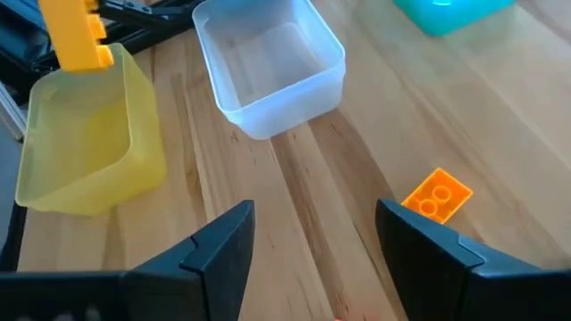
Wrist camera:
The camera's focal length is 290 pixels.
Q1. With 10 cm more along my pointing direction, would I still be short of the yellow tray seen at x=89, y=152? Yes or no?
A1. Yes

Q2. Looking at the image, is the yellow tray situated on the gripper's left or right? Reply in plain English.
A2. Should be left.

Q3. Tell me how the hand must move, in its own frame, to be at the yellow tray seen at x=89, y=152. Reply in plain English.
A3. Shift 26.6 cm left, 6.1 cm down and 24.8 cm forward.

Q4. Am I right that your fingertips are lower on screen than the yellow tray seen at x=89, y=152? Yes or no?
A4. Yes.

